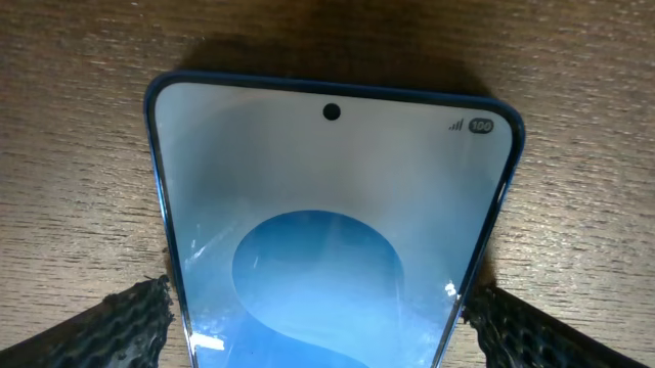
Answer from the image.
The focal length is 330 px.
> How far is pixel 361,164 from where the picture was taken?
Its depth is about 0.070 metres.
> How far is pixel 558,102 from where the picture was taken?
Its depth is about 0.070 metres.
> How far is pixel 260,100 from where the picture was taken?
Its depth is about 0.065 metres.
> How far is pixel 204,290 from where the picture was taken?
Its depth is about 0.089 metres.
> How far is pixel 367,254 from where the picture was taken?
Its depth is about 0.081 metres.
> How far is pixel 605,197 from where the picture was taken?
Its depth is about 0.080 metres.
